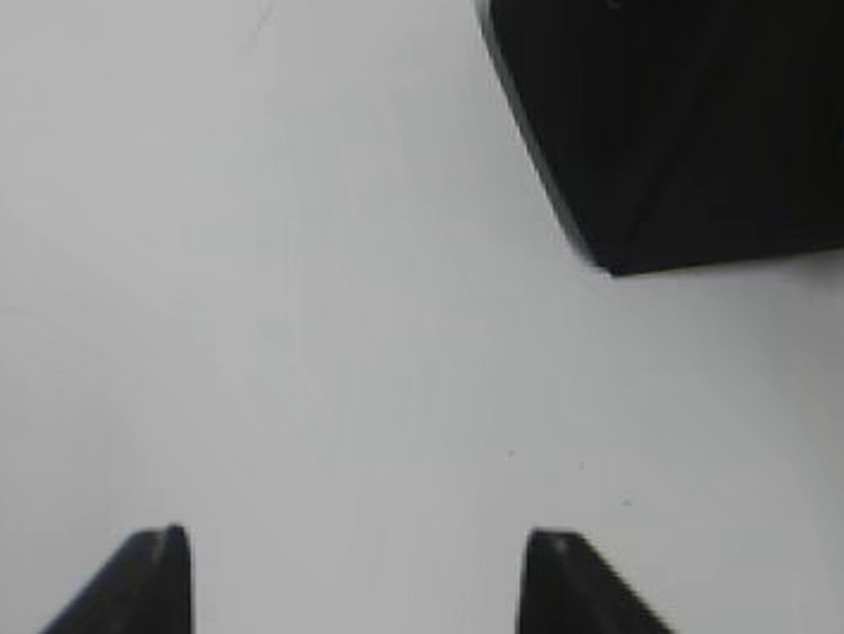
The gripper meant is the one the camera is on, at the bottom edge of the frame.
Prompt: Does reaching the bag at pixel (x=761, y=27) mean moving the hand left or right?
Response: right

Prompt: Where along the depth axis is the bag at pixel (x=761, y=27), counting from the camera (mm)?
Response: approx. 349 mm

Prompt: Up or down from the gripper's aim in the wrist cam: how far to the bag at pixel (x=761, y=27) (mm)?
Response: up by 27 mm

